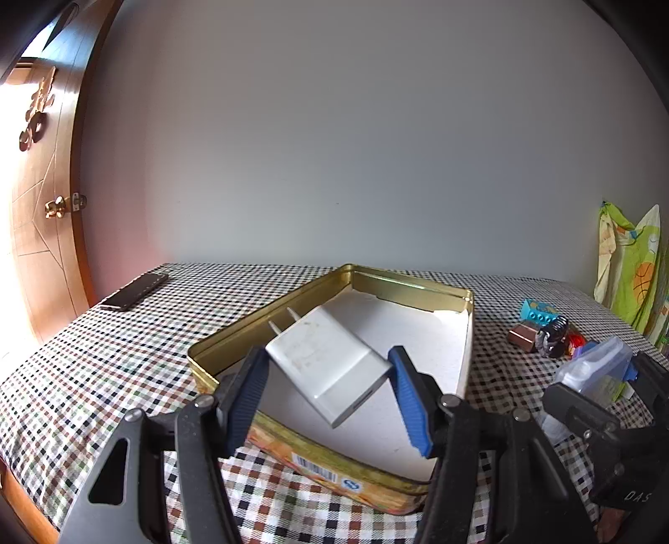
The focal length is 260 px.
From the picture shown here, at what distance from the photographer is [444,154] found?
46.0 cm

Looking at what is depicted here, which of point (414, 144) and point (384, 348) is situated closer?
point (384, 348)

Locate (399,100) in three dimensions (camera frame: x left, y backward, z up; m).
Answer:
(-0.151, -0.424, 0.392)

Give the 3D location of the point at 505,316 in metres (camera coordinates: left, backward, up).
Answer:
(-0.291, -0.346, -0.049)

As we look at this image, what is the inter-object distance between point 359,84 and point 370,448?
600 millimetres

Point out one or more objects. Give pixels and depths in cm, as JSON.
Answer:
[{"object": "open gold tin", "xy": [411, 289], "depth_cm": 35.4}]

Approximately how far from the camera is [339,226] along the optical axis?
1.765 ft

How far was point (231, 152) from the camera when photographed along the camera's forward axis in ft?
1.612

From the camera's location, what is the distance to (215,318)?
33.0 centimetres

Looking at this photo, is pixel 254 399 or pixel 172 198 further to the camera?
pixel 172 198

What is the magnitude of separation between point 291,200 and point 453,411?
0.520 metres

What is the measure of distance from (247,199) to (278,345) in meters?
0.488

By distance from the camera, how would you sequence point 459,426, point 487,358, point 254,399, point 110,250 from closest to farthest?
point 459,426 < point 254,399 < point 487,358 < point 110,250

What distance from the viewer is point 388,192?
503 mm

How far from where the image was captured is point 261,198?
1.726 ft

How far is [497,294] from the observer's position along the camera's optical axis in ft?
1.420

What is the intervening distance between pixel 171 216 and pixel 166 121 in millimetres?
258

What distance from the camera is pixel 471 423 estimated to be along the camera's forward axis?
64 mm
